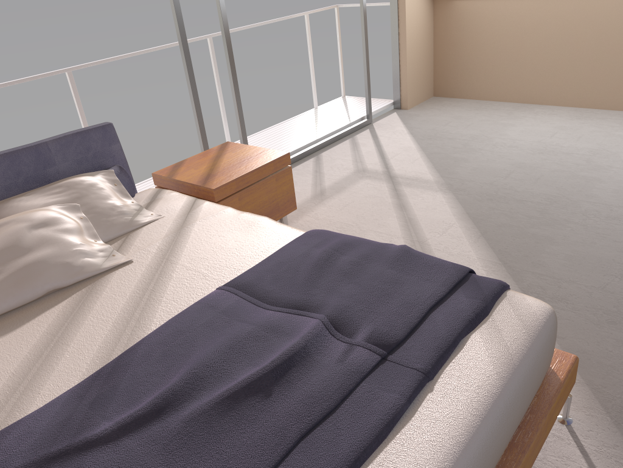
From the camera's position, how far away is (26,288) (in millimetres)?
2012

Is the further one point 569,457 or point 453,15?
point 453,15

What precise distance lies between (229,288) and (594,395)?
4.82 feet

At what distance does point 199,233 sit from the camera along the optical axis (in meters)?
2.43

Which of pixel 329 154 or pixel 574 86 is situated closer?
pixel 329 154

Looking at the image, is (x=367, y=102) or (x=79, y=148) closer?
(x=79, y=148)

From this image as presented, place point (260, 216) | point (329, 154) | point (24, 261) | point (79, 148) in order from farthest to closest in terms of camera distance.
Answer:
point (329, 154) > point (79, 148) > point (260, 216) > point (24, 261)

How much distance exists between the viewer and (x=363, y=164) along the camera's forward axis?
4.57m

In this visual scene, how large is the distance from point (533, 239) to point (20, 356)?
2695mm

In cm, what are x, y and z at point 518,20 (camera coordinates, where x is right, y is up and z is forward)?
(205, 211, 533)

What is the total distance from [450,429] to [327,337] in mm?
451

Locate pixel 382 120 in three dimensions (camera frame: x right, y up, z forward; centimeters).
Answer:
(75, 118, 563)

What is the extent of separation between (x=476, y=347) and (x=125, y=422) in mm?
990

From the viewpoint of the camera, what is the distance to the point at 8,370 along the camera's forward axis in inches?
67.1

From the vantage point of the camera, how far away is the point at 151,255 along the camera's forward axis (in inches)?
90.3

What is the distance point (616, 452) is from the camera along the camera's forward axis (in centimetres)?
186

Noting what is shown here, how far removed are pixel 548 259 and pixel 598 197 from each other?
0.93 m

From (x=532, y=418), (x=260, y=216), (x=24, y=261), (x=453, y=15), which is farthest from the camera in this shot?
(x=453, y=15)

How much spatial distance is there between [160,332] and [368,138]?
12.3 feet

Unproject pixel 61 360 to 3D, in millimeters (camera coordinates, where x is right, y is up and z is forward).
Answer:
(-799, -403, 1721)

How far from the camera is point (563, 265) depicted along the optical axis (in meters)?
2.91

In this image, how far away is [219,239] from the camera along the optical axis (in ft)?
7.74

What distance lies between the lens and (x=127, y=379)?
1.57 meters
